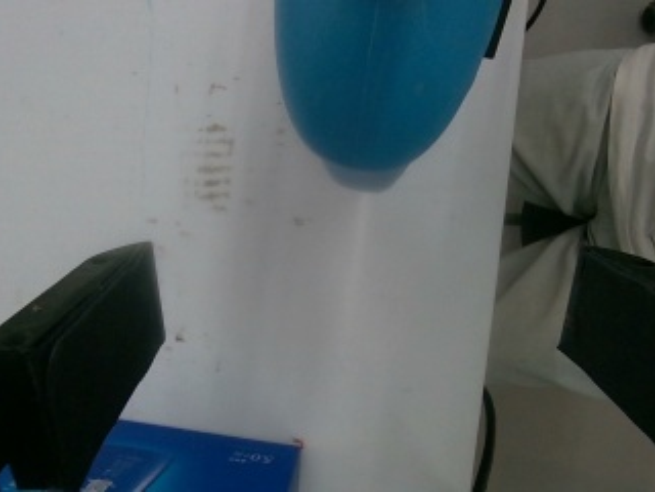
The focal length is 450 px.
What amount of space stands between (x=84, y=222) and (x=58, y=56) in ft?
0.472

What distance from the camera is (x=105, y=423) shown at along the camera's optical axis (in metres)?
0.074

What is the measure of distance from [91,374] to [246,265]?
11.84 inches

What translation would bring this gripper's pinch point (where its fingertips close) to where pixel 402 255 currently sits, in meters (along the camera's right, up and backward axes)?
(0.053, 0.000, -0.246)

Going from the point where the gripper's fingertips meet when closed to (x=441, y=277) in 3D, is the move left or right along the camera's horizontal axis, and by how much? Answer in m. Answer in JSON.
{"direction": "right", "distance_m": 0.084}

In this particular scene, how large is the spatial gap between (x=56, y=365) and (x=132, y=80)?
368 millimetres

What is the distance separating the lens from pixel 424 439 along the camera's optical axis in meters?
0.366

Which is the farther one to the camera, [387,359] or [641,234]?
[641,234]

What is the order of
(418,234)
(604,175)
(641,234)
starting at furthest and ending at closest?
1. (604,175)
2. (641,234)
3. (418,234)

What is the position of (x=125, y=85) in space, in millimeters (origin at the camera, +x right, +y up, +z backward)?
(-171, 136, -370)

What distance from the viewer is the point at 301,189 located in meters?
0.363

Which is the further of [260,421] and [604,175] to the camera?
[604,175]

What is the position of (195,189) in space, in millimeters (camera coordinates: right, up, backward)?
(-111, 47, -370)

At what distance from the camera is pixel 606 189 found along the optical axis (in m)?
0.461

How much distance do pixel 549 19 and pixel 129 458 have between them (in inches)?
44.10

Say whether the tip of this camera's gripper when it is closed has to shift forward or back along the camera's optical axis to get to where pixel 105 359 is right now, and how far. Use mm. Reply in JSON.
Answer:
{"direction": "back", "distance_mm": 40}

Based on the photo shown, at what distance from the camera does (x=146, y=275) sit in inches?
3.45

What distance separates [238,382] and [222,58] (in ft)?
0.886

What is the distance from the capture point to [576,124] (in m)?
0.444

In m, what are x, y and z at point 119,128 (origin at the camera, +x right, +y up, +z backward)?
(-0.177, 0.100, -0.372)

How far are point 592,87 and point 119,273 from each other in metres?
0.489

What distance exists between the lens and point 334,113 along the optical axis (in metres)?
0.116

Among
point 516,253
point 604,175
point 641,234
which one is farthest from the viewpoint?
point 516,253

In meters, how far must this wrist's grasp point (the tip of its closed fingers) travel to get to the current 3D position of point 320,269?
0.252

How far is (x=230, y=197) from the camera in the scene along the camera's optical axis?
0.368m

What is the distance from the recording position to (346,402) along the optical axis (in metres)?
0.369

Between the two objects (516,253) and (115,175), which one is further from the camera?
(516,253)
